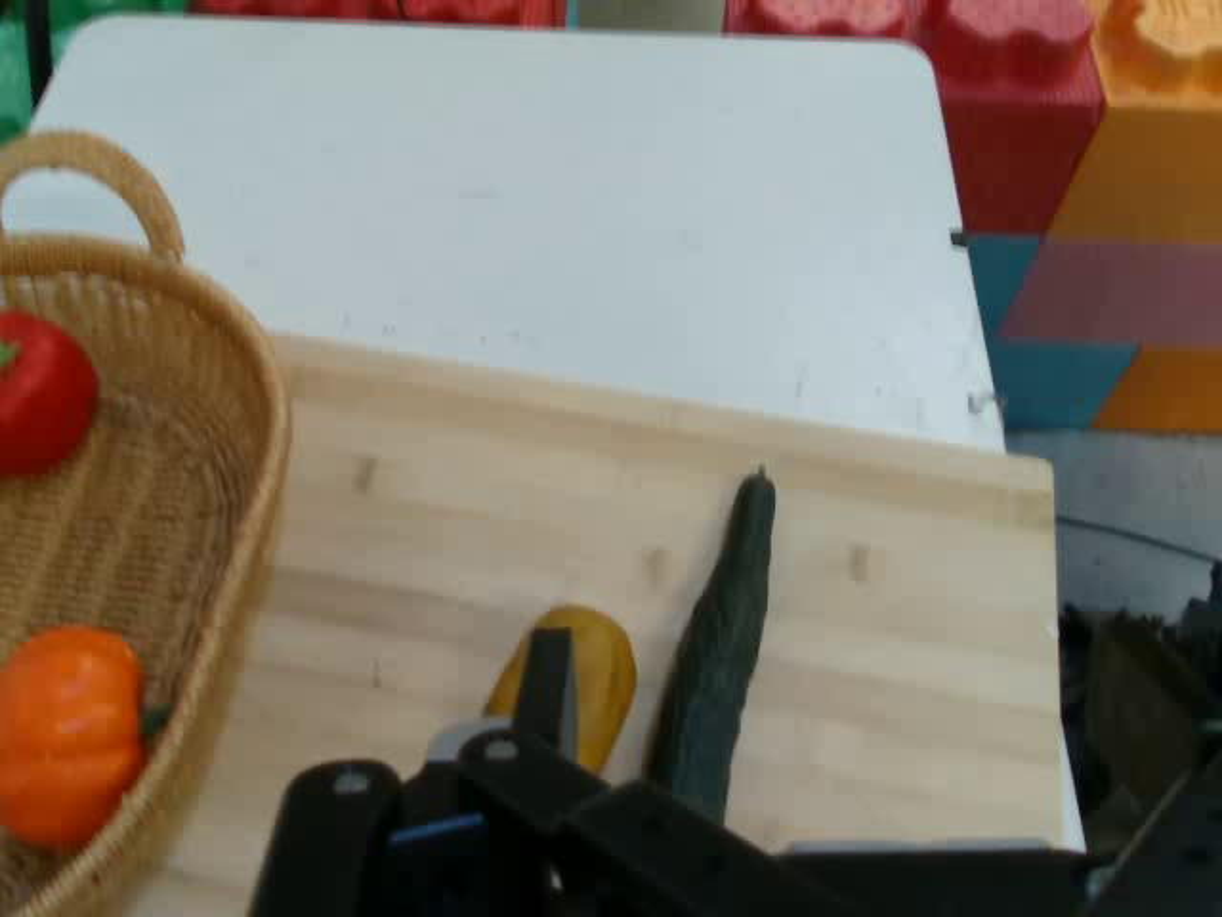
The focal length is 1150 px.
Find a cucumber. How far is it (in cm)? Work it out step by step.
Location: (718, 648)
Edges: (686, 633), (759, 649)
Span in pixels = √((759 - 686)² + (649 - 633)²) = 75 px
Real span ≈ 3.2 cm
Depth = focal length · real span / span in pixels = 1150 · 3.2 / 75 = 49.1 cm
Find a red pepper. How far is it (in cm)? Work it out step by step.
Location: (48, 377)
Edges: (49, 323), (49, 469)
Span in pixels = 469 - 323 = 146 px
Real span ≈ 6.8 cm
Depth = focal length · real span / span in pixels = 1150 · 6.8 / 146 = 53.6 cm
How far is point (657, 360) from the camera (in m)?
0.624
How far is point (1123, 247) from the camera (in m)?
1.085
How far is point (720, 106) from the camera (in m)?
0.747
